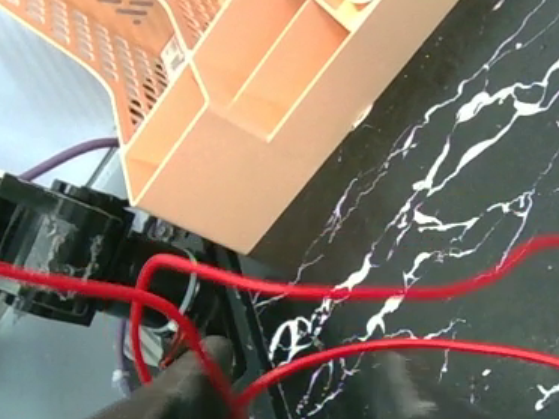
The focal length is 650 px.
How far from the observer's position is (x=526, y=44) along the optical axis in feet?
1.090

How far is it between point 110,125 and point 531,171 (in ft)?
1.798

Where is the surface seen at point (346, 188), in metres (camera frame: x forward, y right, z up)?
(0.400, 0.041, 0.012)

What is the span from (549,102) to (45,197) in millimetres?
284

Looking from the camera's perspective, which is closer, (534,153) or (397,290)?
(534,153)

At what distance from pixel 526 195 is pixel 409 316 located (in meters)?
0.081

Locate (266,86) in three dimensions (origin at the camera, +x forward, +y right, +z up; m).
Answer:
(0.415, -0.007, 0.075)

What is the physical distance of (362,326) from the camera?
1.118 ft

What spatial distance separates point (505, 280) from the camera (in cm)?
28.3

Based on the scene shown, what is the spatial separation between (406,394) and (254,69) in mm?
335

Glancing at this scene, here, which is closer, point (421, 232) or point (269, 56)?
point (421, 232)

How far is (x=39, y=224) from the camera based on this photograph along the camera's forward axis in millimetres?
397

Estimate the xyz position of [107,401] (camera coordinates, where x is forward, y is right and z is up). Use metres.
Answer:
(0.537, -0.141, -0.159)

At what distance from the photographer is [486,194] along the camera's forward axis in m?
0.313

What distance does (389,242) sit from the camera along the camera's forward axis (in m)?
0.352

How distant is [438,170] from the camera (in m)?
0.345

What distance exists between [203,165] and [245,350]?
11.9 centimetres

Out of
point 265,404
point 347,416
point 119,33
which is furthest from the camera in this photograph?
point 119,33

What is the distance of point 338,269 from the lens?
0.375m

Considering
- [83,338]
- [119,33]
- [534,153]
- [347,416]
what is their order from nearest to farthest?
1. [534,153]
2. [347,416]
3. [83,338]
4. [119,33]

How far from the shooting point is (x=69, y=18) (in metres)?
0.603

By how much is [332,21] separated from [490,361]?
8.93 inches

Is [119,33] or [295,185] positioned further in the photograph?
[119,33]
